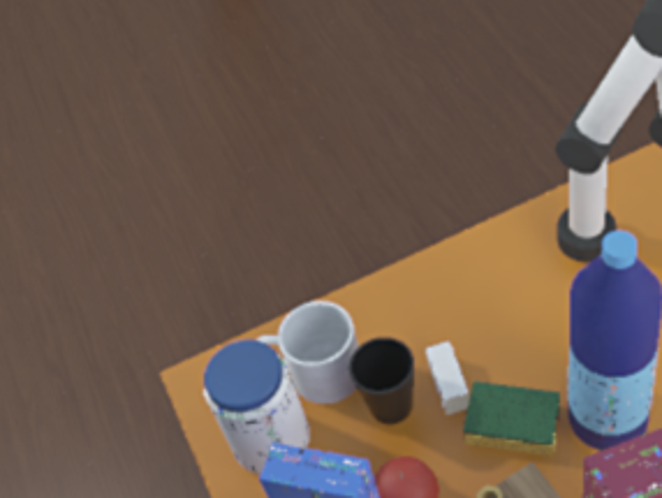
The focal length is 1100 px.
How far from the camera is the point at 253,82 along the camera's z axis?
9.351 ft

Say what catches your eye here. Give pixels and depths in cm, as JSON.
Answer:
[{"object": "jar", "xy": [253, 401], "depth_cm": 111.3}, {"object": "cup", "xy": [380, 374], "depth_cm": 124.5}]

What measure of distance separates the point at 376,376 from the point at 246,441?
169 millimetres

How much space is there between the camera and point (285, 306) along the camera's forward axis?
2.402 meters

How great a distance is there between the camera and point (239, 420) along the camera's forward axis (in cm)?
112.8

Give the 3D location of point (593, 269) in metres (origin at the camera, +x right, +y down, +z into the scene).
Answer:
(0.239, 0.020, 0.988)

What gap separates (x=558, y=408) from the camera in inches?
46.87

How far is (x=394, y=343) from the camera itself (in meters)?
1.205

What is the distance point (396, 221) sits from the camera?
2496 mm

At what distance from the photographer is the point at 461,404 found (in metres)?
1.222

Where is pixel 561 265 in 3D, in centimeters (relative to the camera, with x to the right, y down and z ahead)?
(28.1, 2.0, 133.0)

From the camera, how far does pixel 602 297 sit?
0.981m
